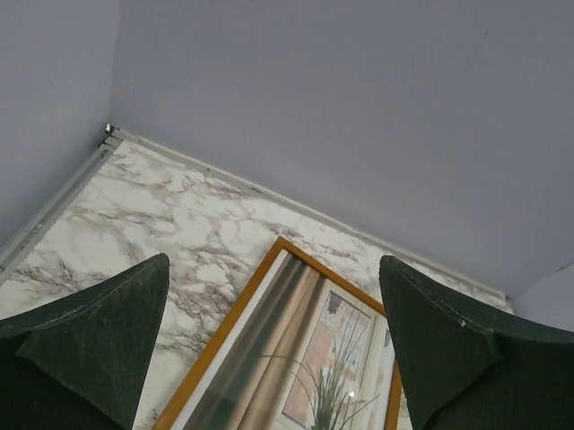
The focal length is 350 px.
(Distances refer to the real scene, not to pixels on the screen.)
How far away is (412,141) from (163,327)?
1.932ft

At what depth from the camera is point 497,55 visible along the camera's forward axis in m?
0.604

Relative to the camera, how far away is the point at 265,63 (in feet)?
2.148

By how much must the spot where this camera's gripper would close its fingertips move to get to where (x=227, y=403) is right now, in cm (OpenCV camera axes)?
(-8.2, 24.3, 34.6)

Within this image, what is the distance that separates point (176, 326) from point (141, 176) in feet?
1.067

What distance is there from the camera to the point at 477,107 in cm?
67.0

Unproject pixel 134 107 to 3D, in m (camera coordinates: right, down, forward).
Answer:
(-0.330, -0.237, 0.743)

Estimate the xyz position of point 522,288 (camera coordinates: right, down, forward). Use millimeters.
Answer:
(683, 202, 1022)

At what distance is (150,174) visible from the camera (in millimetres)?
717

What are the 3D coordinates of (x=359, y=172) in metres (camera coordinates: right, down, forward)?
(0.157, -0.107, 0.800)

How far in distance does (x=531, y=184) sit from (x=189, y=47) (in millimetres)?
775

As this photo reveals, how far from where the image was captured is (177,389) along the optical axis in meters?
0.481

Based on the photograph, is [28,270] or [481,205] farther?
[481,205]

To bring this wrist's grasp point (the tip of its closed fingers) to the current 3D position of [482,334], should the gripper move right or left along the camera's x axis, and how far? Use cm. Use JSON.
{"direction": "right", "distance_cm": 4.6}

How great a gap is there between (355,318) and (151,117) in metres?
0.605

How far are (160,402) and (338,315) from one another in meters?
0.355

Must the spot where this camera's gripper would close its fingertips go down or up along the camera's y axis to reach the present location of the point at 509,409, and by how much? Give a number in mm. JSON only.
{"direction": "down", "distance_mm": 17}

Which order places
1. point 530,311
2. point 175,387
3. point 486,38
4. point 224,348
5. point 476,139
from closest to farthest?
point 175,387
point 224,348
point 486,38
point 476,139
point 530,311

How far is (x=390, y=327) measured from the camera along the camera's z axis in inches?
5.35

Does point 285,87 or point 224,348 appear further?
point 285,87

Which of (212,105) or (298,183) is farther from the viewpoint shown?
(298,183)

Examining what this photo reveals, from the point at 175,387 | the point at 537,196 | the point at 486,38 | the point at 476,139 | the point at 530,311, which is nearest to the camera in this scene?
the point at 175,387

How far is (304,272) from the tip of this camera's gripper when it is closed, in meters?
0.577

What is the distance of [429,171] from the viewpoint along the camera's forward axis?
30.70 inches

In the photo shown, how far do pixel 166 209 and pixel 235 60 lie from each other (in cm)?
31.1

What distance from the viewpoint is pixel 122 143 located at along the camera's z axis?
0.736 m

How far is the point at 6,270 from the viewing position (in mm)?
484
